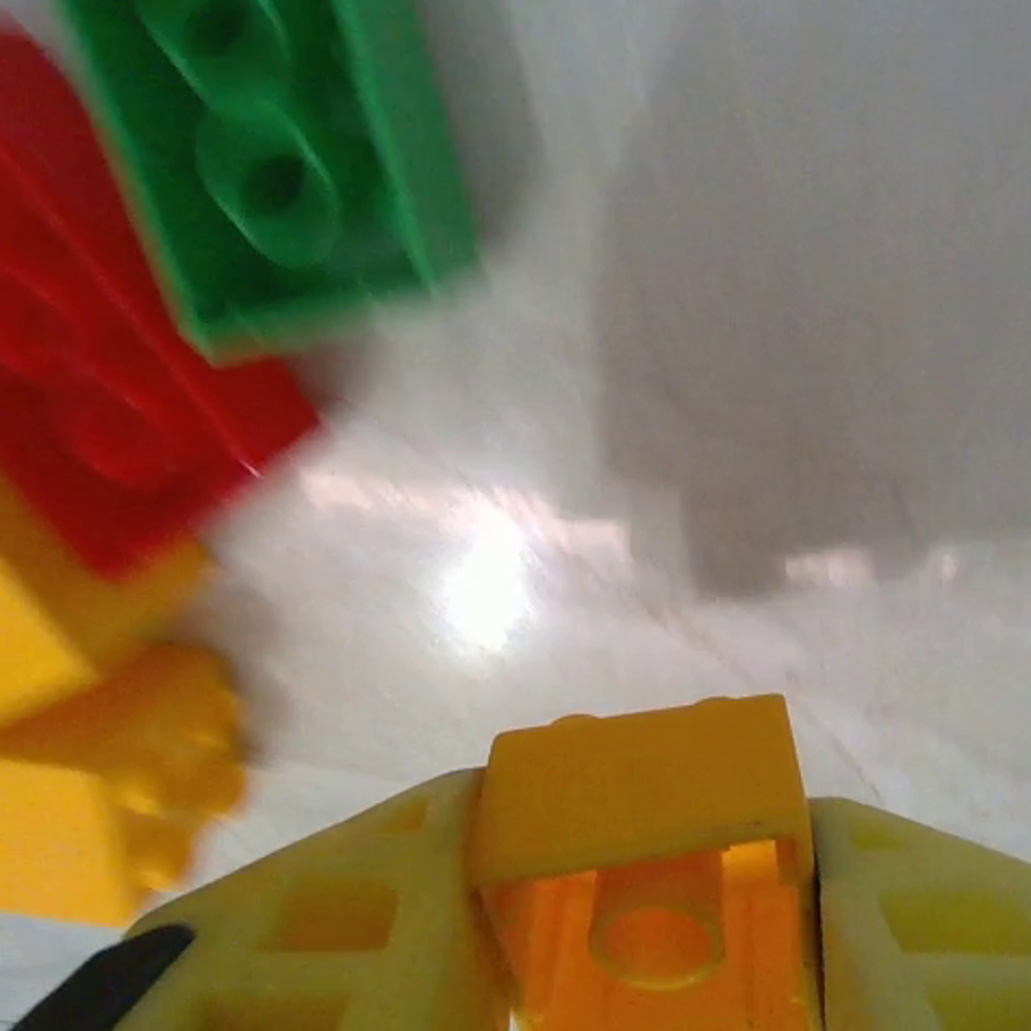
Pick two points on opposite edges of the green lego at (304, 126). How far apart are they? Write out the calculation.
Real size ~ 3.6 cm
Edges: (129, 183), (435, 85)
Size in pixels = sqrt((435 - 129)**2 + (183 - 85)**2) = 321 px
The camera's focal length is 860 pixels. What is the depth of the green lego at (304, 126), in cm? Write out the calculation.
Depth = focal length * real size / size in pixels = 860 * 3.6 / 321 = 9.6 cm
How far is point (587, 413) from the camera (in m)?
0.122
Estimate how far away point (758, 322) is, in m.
0.114
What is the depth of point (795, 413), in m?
0.119
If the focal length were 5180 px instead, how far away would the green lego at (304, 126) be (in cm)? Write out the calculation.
Depth = focal length * real size / size in pixels = 5180 * 3.6 / 321 = 58.1 cm
